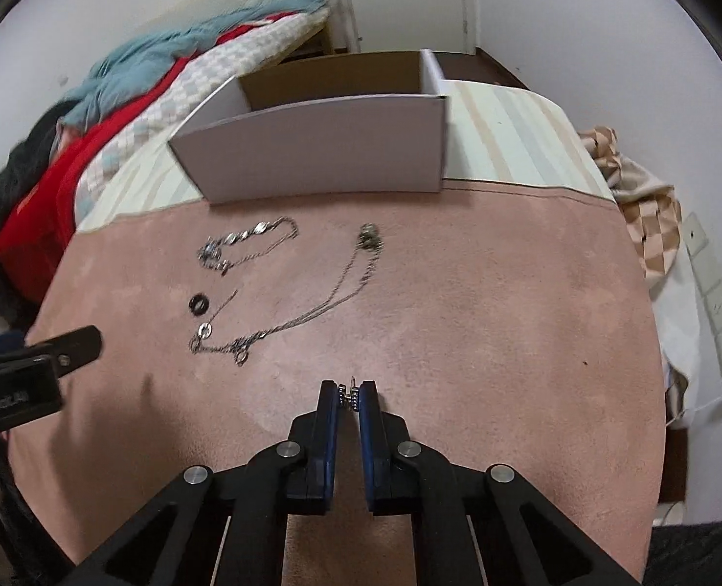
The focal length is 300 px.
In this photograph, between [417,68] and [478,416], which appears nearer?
[478,416]

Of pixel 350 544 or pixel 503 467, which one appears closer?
pixel 503 467

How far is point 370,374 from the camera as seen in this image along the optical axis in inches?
5.20

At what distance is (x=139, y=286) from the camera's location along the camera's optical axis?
0.182 m

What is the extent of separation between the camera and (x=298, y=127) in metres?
0.154

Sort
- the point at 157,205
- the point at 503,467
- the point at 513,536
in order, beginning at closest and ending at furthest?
the point at 513,536 < the point at 503,467 < the point at 157,205

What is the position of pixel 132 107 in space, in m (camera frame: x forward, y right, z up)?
(0.385, -0.447, 0.385)

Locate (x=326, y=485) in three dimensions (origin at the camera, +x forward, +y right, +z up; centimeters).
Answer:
(6.2, -0.8, -4.6)

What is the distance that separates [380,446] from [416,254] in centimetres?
11.3

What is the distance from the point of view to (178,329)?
0.518 feet

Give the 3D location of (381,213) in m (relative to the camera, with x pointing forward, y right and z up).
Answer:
(0.183, 0.013, 0.049)

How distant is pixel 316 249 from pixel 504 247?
110mm

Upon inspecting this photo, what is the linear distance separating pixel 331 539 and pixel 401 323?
0.345 ft

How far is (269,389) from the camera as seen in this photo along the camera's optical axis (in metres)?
0.133

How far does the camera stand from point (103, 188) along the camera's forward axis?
299 millimetres

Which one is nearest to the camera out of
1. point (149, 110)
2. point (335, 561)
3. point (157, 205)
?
point (335, 561)

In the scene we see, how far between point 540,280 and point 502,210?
5.4 cm

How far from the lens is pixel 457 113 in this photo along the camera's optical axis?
9.71 inches

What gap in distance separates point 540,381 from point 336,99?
174 millimetres

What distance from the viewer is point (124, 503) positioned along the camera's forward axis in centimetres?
10.0

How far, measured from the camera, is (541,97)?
9.90 inches

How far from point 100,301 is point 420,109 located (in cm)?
27.5
